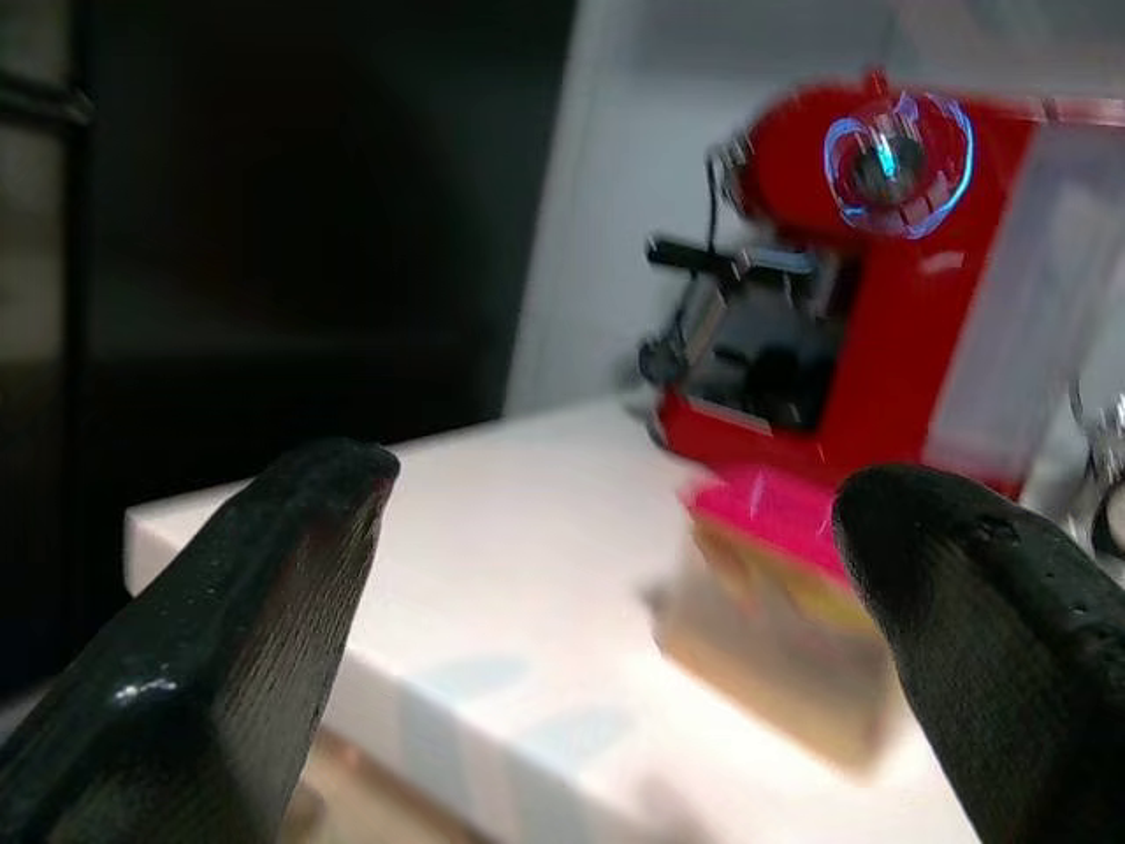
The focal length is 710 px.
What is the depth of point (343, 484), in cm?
8.4
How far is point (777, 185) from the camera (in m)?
0.480
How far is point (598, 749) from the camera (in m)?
0.224
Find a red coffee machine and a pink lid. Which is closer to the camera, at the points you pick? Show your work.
Red coffee machine: pixel (958, 341), depth ~ 44.2 cm
Pink lid: pixel (767, 505), depth ~ 25.5 cm
Comparison: 25.5 < 44.2
Closer: pink lid
